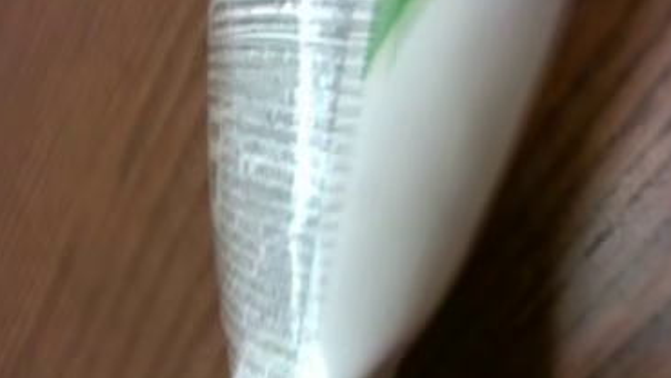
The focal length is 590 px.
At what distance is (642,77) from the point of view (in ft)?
0.349

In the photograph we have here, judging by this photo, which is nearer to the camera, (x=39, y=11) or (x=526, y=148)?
(x=526, y=148)

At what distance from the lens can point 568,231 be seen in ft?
0.364

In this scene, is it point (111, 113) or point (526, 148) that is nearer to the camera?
point (526, 148)

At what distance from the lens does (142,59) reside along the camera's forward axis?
0.171 metres

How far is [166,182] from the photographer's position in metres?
0.165

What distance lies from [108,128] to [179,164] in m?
0.033

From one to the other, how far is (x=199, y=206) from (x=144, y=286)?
3.2cm

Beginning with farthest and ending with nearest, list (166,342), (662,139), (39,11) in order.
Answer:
(39,11), (166,342), (662,139)

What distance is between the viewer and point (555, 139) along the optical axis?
0.370 feet

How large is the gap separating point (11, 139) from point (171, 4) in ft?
0.286

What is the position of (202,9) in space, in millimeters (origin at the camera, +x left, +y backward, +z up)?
(36, -160, 48)

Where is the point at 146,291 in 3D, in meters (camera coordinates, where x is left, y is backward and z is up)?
(0.055, -0.167, -0.030)

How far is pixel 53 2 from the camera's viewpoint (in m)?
0.195

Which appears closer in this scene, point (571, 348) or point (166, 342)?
point (571, 348)

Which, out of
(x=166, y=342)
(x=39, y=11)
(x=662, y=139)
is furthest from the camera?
(x=39, y=11)

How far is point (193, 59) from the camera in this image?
16.1cm

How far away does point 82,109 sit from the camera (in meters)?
0.185

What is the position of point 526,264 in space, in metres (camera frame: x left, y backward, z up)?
(-0.036, -0.114, -0.015)

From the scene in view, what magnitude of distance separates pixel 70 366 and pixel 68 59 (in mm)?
100

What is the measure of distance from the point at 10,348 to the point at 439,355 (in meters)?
0.161

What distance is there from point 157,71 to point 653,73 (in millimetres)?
124

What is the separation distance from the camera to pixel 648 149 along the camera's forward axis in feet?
0.345
